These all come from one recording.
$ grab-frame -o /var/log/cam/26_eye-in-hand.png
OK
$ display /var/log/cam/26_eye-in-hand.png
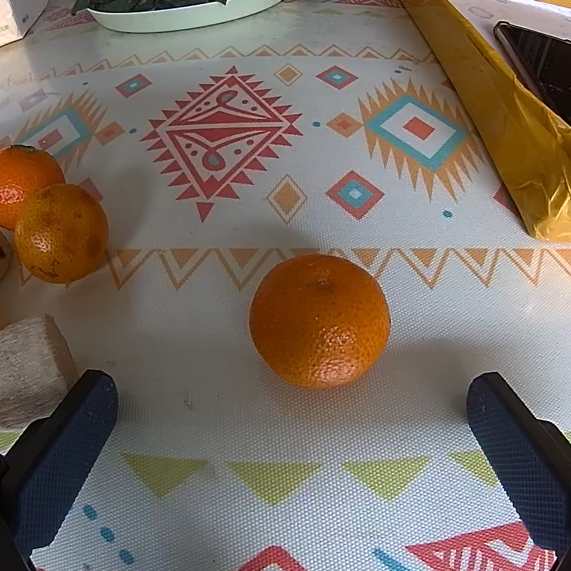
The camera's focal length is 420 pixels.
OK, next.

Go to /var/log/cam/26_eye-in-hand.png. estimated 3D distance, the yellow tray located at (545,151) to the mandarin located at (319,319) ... 11 centimetres
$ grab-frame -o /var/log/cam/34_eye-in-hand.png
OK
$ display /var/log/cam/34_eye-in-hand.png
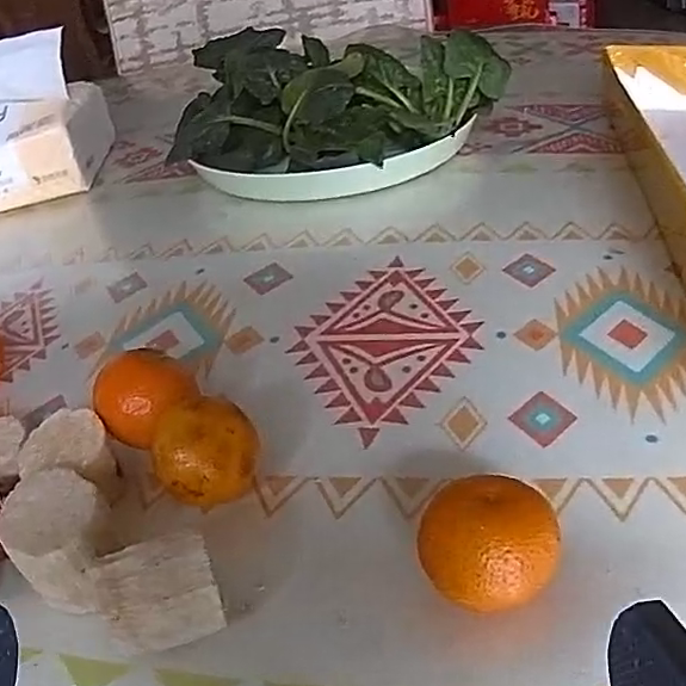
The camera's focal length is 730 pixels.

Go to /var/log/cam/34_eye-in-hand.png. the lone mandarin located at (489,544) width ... 4 centimetres
